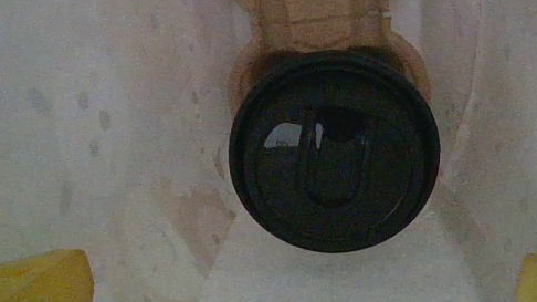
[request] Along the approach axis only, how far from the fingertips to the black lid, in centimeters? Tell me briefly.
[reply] Looks like 7.5 centimeters.
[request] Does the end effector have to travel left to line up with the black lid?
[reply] No
